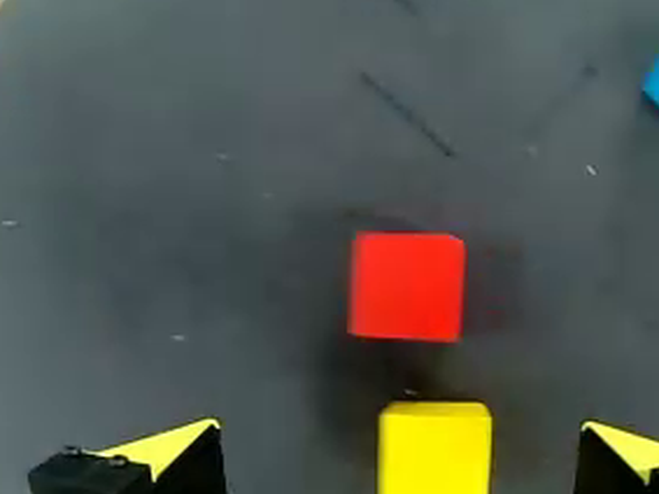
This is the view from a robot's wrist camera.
Is the counter seen at (213, 31) more in the foreground than the loose yellow cube seen at (434, 457)?
A: No B: Yes
A

Is pixel (576, 96) more in the foreground than the red cube seen at (406, 285)?
A: Yes B: No
B

Is pixel (427, 420) more in the foreground than pixel (261, 474)?
A: No B: Yes
B

Is pixel (629, 231) more in the foreground than pixel (457, 26)?
A: No B: Yes
B

